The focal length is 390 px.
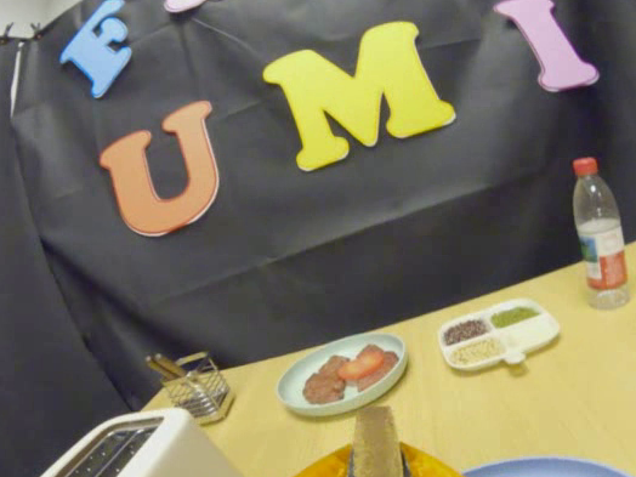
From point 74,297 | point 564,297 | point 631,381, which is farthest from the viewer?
point 74,297

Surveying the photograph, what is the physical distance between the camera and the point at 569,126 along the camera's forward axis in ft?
2.301

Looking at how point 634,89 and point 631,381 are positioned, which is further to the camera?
point 634,89

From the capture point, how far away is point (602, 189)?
401 mm

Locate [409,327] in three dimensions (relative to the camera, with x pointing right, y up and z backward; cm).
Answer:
(15.8, -17.9, -65.8)

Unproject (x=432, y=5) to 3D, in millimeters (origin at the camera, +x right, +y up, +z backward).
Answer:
(227, 637, -729)

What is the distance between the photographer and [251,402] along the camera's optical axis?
1.892 feet

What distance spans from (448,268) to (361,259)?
7.31 inches

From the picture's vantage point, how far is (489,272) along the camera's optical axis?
77.3 centimetres

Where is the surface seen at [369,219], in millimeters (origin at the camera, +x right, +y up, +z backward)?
(105, 46, -801)

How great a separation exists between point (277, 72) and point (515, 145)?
0.553 m

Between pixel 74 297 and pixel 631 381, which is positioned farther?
pixel 74 297

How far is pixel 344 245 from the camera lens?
813 mm

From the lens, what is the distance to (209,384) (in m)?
0.571

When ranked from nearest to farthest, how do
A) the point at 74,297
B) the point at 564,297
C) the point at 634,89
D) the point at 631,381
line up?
the point at 631,381 < the point at 564,297 < the point at 634,89 < the point at 74,297

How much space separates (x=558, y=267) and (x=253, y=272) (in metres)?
0.681

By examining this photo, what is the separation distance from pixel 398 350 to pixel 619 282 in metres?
0.340

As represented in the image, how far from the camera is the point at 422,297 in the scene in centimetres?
80.0

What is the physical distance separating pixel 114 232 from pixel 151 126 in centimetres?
30.5

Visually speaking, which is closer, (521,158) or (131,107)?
(521,158)

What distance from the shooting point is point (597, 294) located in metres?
0.431

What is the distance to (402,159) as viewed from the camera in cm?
78.2

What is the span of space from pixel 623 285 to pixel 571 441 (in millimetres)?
289
